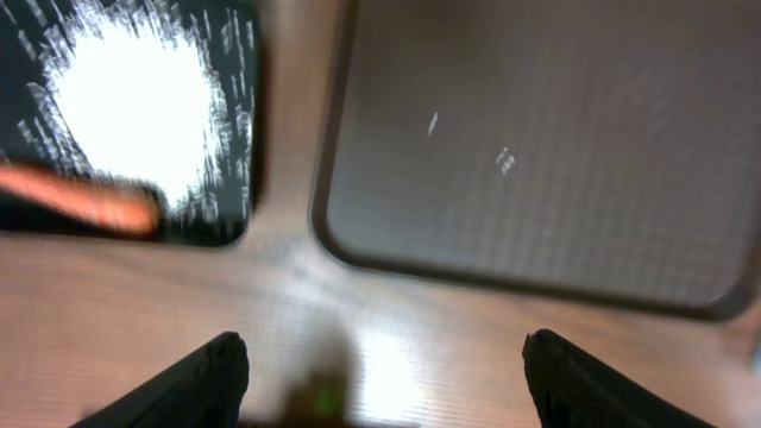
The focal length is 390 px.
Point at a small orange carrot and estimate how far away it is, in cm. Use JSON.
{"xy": [117, 208], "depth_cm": 29.2}
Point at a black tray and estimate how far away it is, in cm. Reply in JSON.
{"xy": [540, 161], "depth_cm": 33.1}
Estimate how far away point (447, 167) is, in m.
0.327
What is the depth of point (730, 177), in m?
0.344
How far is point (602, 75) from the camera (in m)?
0.326
